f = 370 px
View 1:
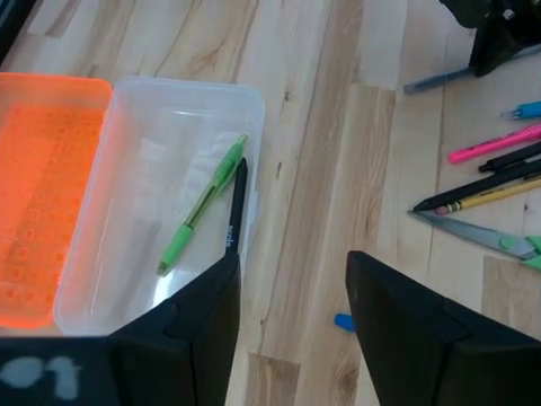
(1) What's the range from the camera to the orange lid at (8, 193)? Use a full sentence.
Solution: Relative to the camera, the orange lid at (8, 193) sits at a depth of 32.1 centimetres.
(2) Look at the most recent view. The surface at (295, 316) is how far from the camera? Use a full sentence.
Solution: The camera sees the surface at (295, 316) at a depth of 28.7 centimetres.
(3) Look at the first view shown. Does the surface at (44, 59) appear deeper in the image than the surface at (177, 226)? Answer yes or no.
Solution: yes
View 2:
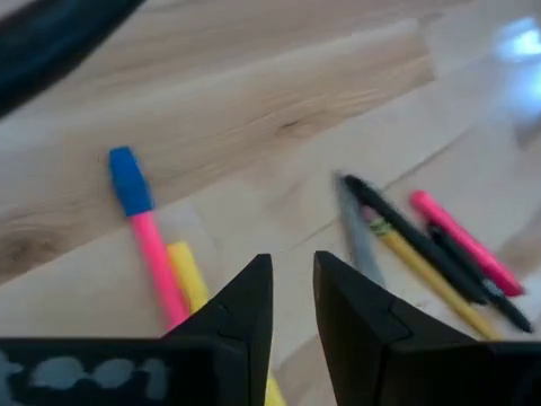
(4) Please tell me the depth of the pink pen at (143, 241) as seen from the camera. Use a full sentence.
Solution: The camera sees the pink pen at (143, 241) at a depth of 13.5 centimetres.
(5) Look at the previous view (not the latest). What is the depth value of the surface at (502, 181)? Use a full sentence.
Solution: Relative to the camera, the surface at (502, 181) sits at a depth of 31.6 centimetres.
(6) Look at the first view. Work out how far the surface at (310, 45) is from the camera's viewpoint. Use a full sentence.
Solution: Along the camera's viewing axis, the surface at (310, 45) is 37.4 centimetres out.
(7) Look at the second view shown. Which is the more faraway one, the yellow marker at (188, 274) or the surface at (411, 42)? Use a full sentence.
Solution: Between the yellow marker at (188, 274) and the surface at (411, 42), the one lying at greater depth is the surface at (411, 42).
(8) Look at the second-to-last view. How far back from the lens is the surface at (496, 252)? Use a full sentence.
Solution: The estimated depth of the surface at (496, 252) from the camera is 30.1 centimetres.
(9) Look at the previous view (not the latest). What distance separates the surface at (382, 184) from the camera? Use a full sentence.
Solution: The range from the camera to the surface at (382, 184) is 32.3 centimetres.
